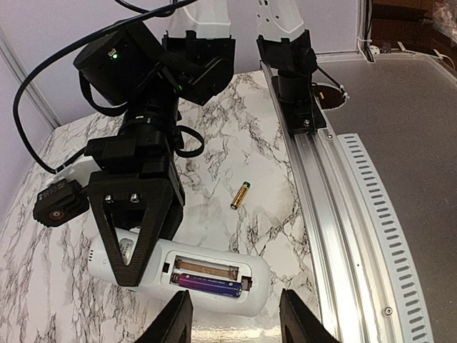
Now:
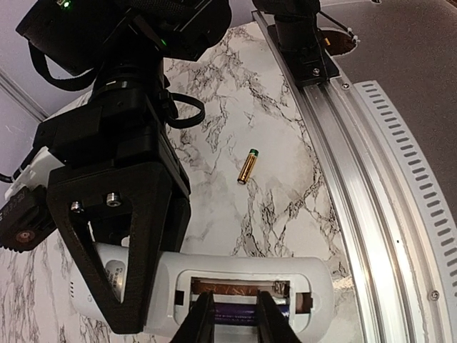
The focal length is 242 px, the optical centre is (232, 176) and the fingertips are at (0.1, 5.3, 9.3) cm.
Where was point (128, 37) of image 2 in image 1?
[155, 81]
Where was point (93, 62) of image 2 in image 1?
[128, 98]
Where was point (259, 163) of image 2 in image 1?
[250, 193]
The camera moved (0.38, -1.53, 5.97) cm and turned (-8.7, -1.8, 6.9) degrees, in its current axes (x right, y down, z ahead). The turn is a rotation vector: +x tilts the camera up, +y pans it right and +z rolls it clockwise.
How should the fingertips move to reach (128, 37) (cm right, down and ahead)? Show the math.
In image 1: (155, 81)
Lens distortion: too large to triangulate
Depth ≈ 15.2 cm
Right of the camera ≈ -8.0 cm
Down from the camera ≈ -10.6 cm
Offset = (right, down, depth) - fingertips = (-8.0, -10.6, 15.2) - (0.1, 5.3, 9.3) = (-8.1, -15.9, 5.9) cm
Between the fingers? no
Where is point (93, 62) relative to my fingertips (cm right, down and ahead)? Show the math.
In image 1: (128, 98)
Lens distortion: too large to triangulate
Depth ≈ 12.6 cm
Right of the camera ≈ -9.0 cm
Down from the camera ≈ -7.3 cm
Offset = (right, down, depth) - fingertips = (-9.0, -7.3, 12.6) - (0.1, 5.3, 9.3) = (-9.1, -12.6, 3.3) cm
Between the fingers? no
